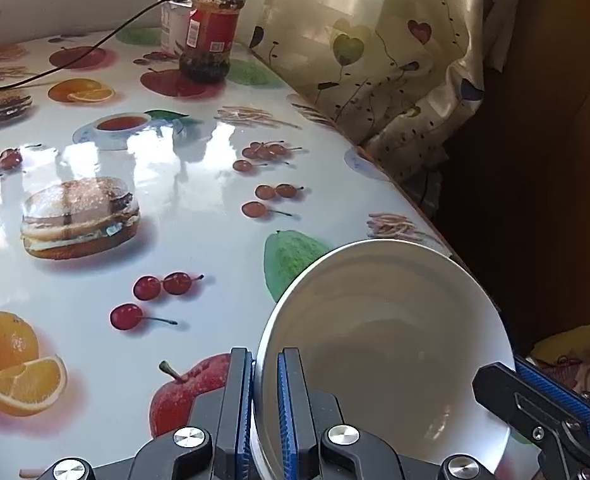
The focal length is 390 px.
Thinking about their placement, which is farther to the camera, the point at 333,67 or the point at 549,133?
the point at 549,133

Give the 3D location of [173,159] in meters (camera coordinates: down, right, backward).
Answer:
(-0.074, -0.109, -0.334)

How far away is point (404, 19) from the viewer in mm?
601

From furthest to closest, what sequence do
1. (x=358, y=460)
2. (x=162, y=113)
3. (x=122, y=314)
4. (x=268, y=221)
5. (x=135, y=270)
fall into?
1. (x=162, y=113)
2. (x=268, y=221)
3. (x=135, y=270)
4. (x=122, y=314)
5. (x=358, y=460)

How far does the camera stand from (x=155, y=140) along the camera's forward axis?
34.5 centimetres

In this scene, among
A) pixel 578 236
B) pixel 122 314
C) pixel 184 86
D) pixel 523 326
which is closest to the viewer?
pixel 122 314

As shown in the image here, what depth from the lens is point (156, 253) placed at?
0.853ft

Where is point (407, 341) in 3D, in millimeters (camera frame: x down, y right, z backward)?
(45, 52, -166)

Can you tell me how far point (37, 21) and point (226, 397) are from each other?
24.99 inches

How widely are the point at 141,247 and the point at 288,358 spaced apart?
186 mm

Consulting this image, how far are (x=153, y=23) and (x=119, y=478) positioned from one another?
671 mm

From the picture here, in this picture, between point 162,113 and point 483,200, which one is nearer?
point 162,113

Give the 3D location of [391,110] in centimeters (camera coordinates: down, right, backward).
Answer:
(-22.3, 16.8, -63.0)

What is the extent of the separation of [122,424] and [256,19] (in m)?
0.67

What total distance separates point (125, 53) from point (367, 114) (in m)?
0.39

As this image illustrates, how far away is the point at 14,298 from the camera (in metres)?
0.20

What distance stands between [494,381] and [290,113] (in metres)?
0.39

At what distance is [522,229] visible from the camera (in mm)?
890

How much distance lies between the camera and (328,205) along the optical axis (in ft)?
1.15

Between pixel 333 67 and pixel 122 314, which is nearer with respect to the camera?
pixel 122 314

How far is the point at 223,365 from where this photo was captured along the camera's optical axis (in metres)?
0.22

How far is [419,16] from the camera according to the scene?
1.959ft

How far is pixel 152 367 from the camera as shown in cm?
20.6
